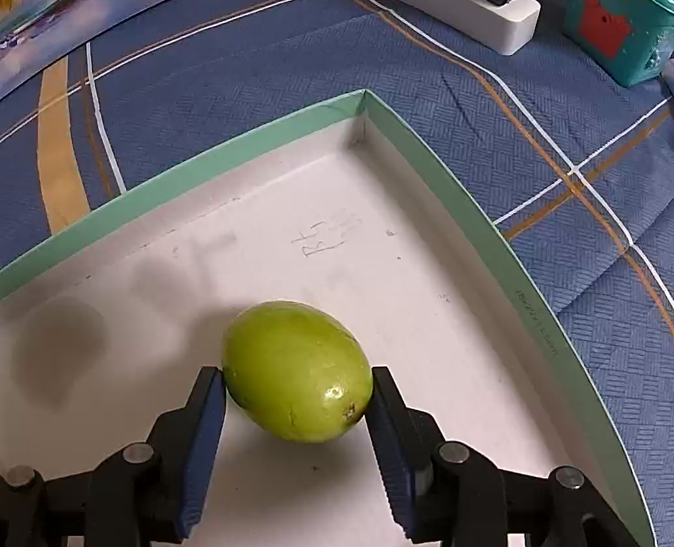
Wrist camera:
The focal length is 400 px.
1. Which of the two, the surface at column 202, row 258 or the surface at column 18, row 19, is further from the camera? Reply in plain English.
The surface at column 18, row 19, it's more distant.
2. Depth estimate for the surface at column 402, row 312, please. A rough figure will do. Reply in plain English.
Approximately 15 cm.
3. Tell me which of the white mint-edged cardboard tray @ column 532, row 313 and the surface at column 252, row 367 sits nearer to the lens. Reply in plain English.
The surface at column 252, row 367.
